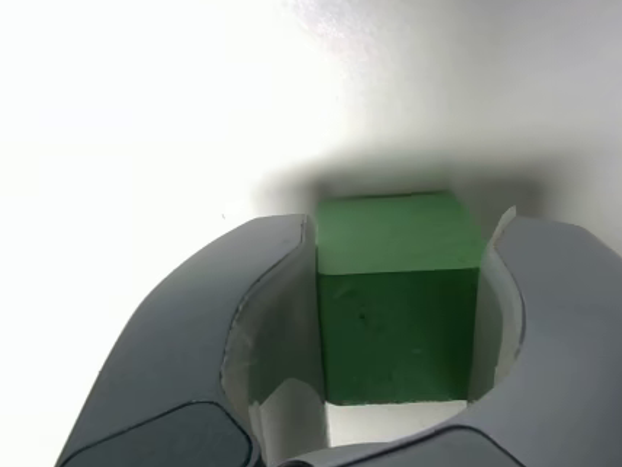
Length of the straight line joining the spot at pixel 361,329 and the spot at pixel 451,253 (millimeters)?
25mm
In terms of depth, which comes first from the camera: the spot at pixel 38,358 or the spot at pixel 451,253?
The spot at pixel 451,253
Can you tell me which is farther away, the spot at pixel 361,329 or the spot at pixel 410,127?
The spot at pixel 410,127
